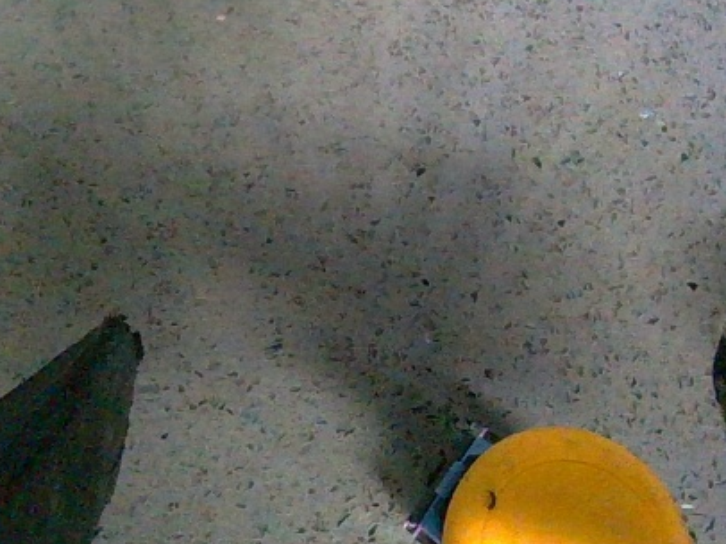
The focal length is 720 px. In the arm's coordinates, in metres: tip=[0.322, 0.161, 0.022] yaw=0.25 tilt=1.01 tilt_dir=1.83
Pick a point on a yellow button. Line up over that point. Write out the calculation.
Yellow button: at (569, 523)
Going straight down, the gripper lands at: (387, 448)
Offset right in the image ≈ 0.024 m
Offset up in the image ≈ -0.023 m
Image right, in the arm's axes = (cos(yaw), sin(yaw)) = (cos(0.25), sin(0.25)) = (0.969, 0.247)
Image up, in the arm's axes = (-sin(yaw), cos(yaw)) = (-0.247, 0.969)
Move = offset right * image right + offset up * image up = 0.024 * (0.969, 0.247) + (-0.023) * (-0.247, 0.969) = (0.029, -0.016) m
New position = tip + move = (0.322, 0.161) + (0.029, -0.016) = (0.351, 0.145) m
Distance to move = sqrt(0.029^2 + (-0.016)^2) = 0.033 m
Lined up already (within 0.02 m)? 0.033 >= 0.02, so no
